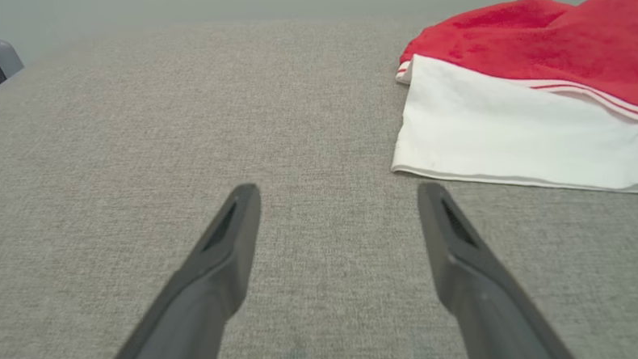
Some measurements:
The distance between the lens and the garment located at (600, 67) is 0.234 metres.
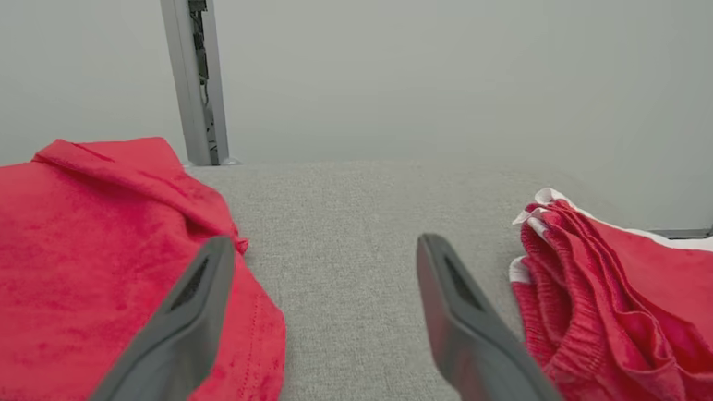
The distance between the lens and the surface at (275, 304) is 0.242 metres.
